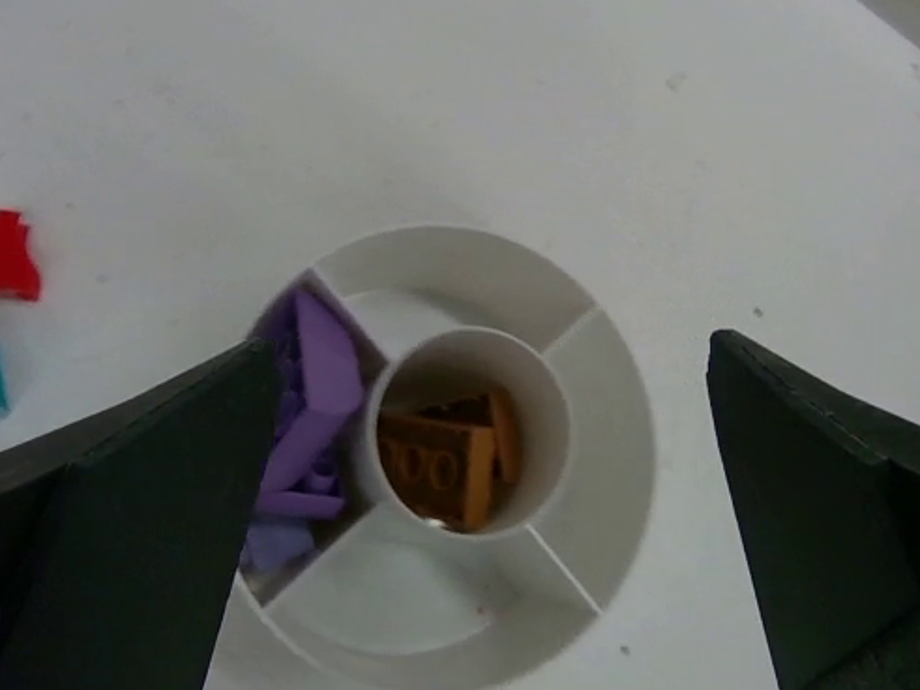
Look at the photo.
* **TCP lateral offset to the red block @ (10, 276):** left: 19 cm
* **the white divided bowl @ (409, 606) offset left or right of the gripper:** left: 4 cm
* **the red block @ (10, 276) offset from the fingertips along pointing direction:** 9 cm
